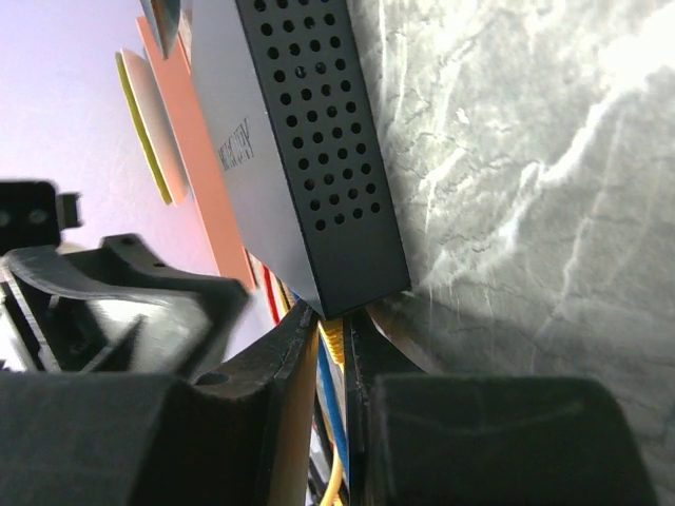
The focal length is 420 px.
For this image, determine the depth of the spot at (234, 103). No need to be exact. 12 centimeters.
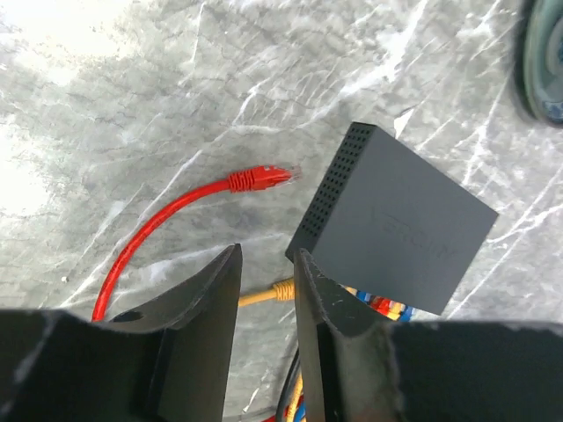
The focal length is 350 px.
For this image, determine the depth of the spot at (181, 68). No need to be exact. 17 centimeters.
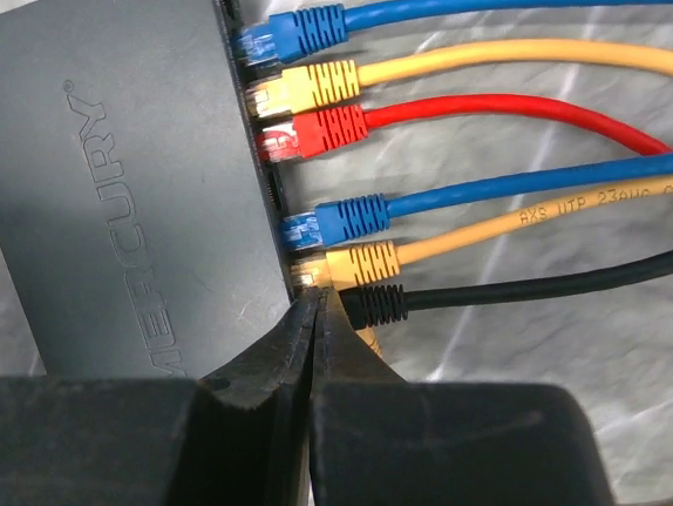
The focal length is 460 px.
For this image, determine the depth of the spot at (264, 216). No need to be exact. 14 centimeters.
